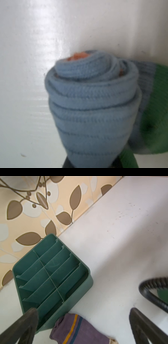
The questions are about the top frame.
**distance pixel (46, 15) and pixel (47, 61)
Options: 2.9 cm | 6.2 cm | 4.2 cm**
2.9 cm

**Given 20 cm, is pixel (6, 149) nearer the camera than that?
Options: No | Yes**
Yes

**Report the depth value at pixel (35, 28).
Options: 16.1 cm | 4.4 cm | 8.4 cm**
8.4 cm

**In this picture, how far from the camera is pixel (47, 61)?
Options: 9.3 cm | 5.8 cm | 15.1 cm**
9.3 cm

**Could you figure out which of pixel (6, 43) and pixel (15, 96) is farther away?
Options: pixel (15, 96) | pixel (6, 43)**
pixel (15, 96)

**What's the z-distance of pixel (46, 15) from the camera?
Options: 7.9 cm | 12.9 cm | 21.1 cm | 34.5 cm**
7.9 cm

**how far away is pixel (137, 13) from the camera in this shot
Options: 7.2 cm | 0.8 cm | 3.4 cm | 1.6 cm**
7.2 cm

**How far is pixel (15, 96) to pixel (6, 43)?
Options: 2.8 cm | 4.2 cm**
4.2 cm

